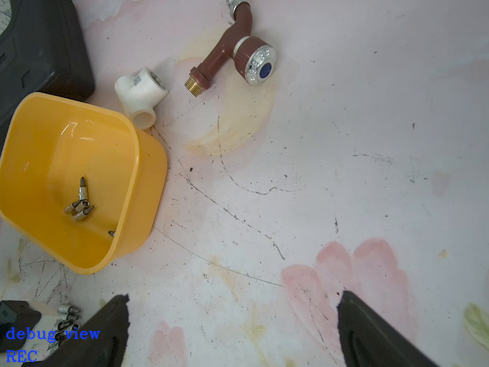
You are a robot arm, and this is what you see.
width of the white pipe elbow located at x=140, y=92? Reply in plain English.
The true width of the white pipe elbow located at x=140, y=92 is 5.8 cm.
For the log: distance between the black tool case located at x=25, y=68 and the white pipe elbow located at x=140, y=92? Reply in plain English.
From the black tool case located at x=25, y=68 to the white pipe elbow located at x=140, y=92 it is 19.2 cm.
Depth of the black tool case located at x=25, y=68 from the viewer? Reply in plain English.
The black tool case located at x=25, y=68 is at a depth of 31.3 cm.
